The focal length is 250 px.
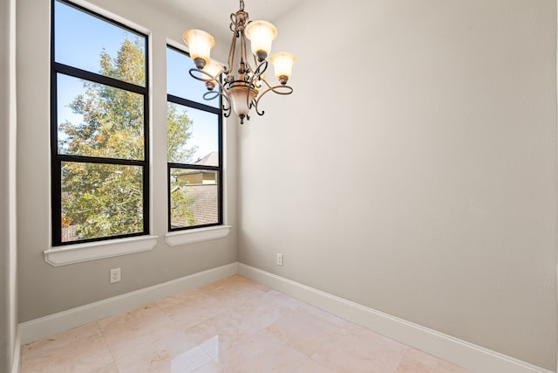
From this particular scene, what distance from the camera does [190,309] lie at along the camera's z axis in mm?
2320

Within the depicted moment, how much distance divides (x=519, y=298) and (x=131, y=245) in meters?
2.88

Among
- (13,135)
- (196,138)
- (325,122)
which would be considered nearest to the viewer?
(13,135)

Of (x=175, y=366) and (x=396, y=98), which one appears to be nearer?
(x=175, y=366)

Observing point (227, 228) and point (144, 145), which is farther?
point (227, 228)

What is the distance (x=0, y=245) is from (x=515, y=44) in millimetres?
2741

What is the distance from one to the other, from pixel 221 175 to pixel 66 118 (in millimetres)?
1533

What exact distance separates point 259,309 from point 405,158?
5.92 ft

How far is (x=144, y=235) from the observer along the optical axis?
247 centimetres

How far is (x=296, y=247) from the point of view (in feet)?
8.39

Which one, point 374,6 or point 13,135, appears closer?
point 13,135

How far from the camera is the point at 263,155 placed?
2.88m

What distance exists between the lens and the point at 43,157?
1895mm

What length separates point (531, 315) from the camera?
142 cm

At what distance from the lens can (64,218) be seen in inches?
80.2

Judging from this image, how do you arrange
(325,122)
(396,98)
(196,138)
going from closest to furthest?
(396,98)
(325,122)
(196,138)

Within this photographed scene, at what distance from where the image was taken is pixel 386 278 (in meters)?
1.95

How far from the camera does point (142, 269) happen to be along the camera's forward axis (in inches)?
95.1

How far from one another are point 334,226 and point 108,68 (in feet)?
8.15

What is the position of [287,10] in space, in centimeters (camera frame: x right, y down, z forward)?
(8, -180, 258)

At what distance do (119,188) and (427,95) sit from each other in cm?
265

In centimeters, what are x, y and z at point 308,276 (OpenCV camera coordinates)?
(29, 88, 246)

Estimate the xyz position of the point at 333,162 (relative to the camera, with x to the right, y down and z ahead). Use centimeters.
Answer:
(48, -22, 224)
